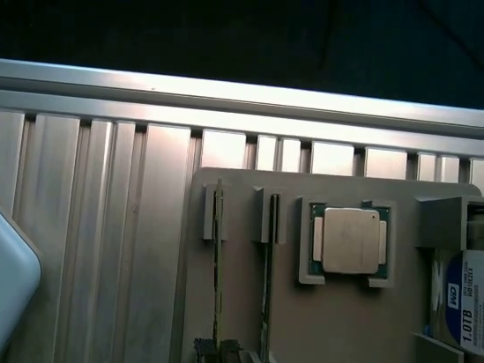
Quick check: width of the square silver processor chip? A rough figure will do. 4 cm.
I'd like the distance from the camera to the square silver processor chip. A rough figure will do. 23 cm.
